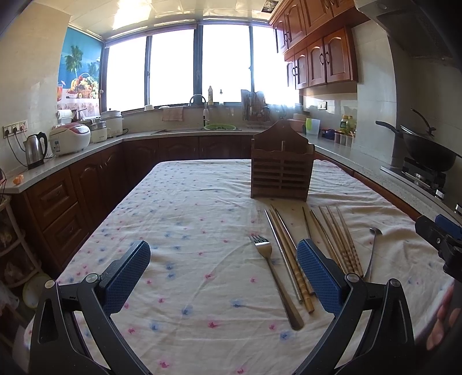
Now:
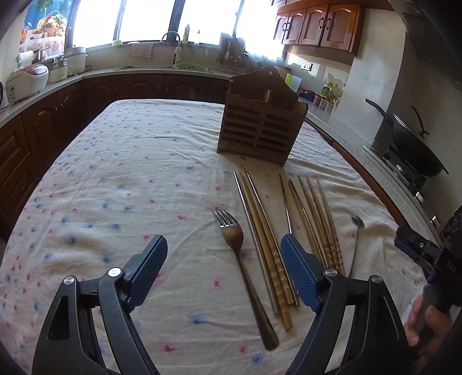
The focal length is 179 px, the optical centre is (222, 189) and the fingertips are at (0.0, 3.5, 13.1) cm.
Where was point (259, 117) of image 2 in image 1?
[279, 163]
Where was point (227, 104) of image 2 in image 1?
[253, 158]
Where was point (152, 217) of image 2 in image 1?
[205, 241]
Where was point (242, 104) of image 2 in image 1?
[265, 156]
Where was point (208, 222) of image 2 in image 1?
[246, 243]
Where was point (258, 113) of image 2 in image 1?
[278, 161]
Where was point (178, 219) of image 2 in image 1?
[224, 242]
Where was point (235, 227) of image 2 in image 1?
[266, 244]
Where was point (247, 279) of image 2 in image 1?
[276, 277]
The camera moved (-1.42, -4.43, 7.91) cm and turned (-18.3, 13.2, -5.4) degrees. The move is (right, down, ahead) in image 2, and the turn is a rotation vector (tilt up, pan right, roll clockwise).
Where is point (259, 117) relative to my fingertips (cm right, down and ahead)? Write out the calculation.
Match in image 1: (279, 163)
Lens distortion: small
Corrected for the turn = (279, 163) rotated by (18.3, -13.2, 5.4) degrees = (244, 106)
Shift in x = 244 - 259 = -15 px
Pixels from centre = 244 - 222 = 22 px
Depth = (focal length * move right - pixels from centre * move ahead) / shift = (179 * (-1.42) - 22 * 7.91) / (-15) = (-254.18 - 174.02) / (-15) = -428.2 / (-15) = 28.5 cm
Right of the camera ≈ 6.4 cm
Down from the camera ≈ -12.4 cm
From the fingertips = (right, down, depth) - fingertips = (6.4, -12.4, 28.5) - (0.0, 3.5, 13.1) = (6.4, -15.9, 15.4) cm
Between the fingers? no
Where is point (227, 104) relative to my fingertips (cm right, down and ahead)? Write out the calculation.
Match in image 1: (253, 158)
Lens distortion: small
Corrected for the turn = (253, 158) rotated by (18.3, -13.2, 5.4) degrees = (218, 96)
Shift in x = 218 - 227 = -9 px, too small to triangulate
Depth by eye ≈ 27.8 cm
Right of the camera ≈ 0.8 cm
Down from the camera ≈ -14.3 cm
From the fingertips = (right, down, depth) - fingertips = (0.8, -14.3, 27.8) - (0.0, 3.5, 13.1) = (0.8, -17.8, 14.7) cm
Between the fingers? no
